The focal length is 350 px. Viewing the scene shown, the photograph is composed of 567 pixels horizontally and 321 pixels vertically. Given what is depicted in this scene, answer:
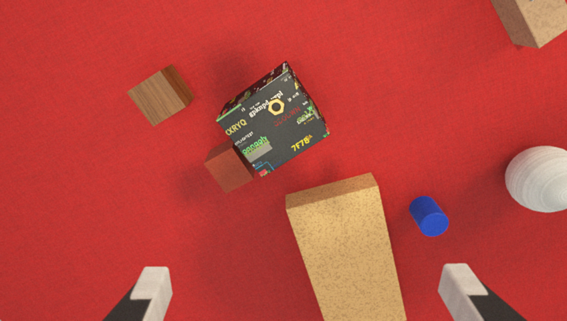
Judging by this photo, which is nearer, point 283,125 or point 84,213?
point 283,125

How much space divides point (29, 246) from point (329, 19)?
0.454 m

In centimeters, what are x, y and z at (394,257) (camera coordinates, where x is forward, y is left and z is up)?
(45.7, -14.4, -12.6)

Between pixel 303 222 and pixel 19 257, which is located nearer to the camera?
pixel 303 222

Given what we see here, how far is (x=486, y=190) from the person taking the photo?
418 mm

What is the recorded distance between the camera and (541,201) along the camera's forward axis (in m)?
0.352

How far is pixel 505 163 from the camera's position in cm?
40.3

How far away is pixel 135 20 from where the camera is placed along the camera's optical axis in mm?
337

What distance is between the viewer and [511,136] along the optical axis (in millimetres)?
389

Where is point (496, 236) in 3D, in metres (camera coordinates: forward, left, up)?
(0.445, -0.270, -0.096)

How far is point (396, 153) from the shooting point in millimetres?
397

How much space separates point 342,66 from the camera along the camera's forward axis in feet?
1.171

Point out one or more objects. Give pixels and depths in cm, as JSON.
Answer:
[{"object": "nut", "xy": [279, 110], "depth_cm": 30.9}, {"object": "ball", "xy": [539, 178], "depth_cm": 34.7}, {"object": "block", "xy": [229, 166], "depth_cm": 36.1}, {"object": "cylinder", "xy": [428, 216], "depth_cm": 38.5}, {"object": "cube", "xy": [161, 95], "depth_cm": 32.8}, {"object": "box", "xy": [271, 130], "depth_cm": 32.2}]

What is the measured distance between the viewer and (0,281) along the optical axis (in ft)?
1.535

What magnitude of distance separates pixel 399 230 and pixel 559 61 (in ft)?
0.807

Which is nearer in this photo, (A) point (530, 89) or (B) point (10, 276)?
(A) point (530, 89)

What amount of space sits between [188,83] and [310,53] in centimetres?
12.8

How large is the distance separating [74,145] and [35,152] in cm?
4.6
